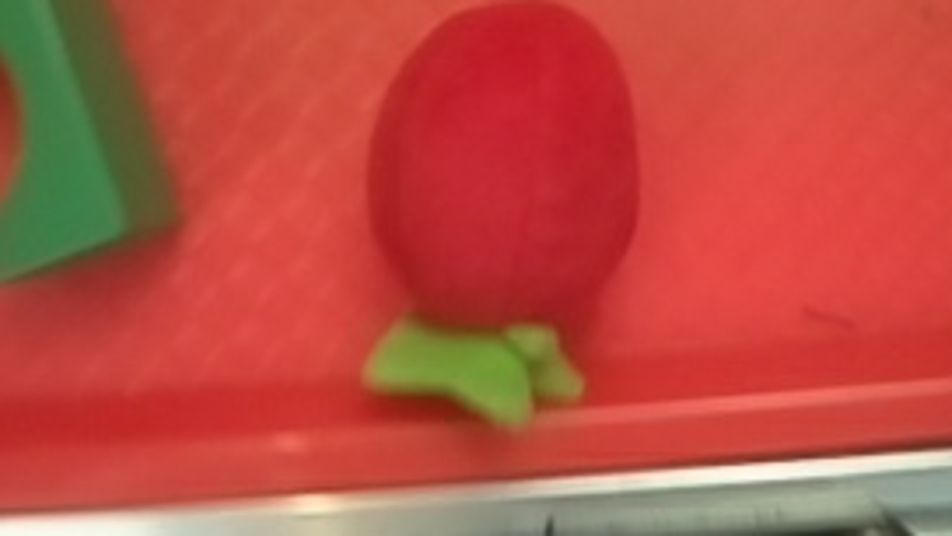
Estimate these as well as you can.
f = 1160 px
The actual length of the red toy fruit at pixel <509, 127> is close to 2.6 inches.
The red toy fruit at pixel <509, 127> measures 1.7 inches across.
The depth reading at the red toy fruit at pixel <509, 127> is 7.0 inches.
